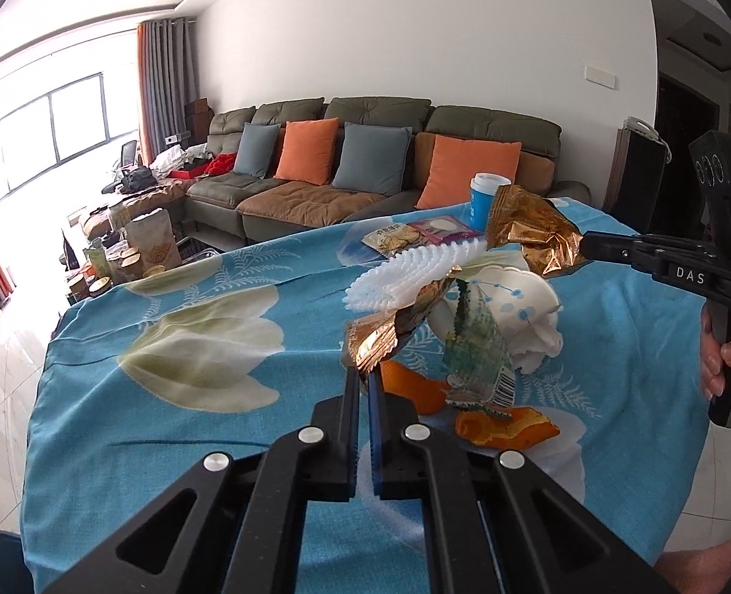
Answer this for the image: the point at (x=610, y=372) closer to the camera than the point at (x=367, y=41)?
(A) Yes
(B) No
A
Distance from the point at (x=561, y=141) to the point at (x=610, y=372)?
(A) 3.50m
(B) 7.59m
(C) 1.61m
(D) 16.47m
C
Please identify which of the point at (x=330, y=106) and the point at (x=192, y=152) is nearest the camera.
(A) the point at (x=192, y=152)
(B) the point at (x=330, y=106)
B
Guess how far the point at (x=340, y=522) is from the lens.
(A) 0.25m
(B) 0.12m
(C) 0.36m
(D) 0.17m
B
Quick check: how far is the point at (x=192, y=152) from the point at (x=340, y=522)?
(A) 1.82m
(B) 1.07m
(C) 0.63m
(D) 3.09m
D
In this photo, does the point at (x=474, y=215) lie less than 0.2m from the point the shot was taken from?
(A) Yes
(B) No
B
